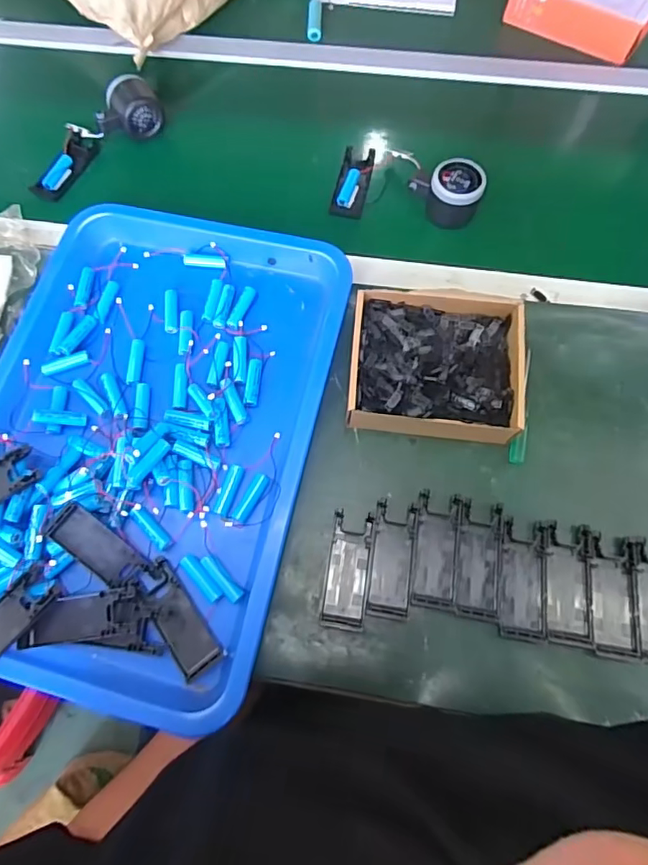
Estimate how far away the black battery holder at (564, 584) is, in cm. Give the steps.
Endpoints: (555, 523), (559, 642)
Real span ≈ 10.7 cm
Apparent span = √((559 − 555)² + (642 − 523)²) = 119 px
Focal length ≈ 530 px
Depth = focal length × real span ÷ apparent span = 530 × 10.7 ÷ 119 = 47.7 cm
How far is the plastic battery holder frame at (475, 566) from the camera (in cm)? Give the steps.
Endpoints: (469, 500), (464, 614)
Real span ≈ 10.5 cm
Apparent span = √((469 − 464)² + (614 − 500)²) = 114 px
Depth = focal length × real span ÷ apparent span = 530 × 10.5 ÷ 114 = 48.8 cm
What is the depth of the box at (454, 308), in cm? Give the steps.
Endpoints: (350, 366), (527, 366)
Real span ≈ 17.9 cm
Apparent span = 527 − 350 = 177 px
Depth = focal length × real span ÷ apparent span = 530 × 17.9 ÷ 177 = 53.6 cm
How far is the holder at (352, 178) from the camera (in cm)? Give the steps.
Endpoints: (370, 148), (350, 218)
Real span ≈ 9.0 cm
Apparent span = √((370 − 350)² + (218 − 148)²) = 73 px
Depth = focal length × real span ÷ apparent span = 530 × 9.0 ÷ 73 = 65.3 cm
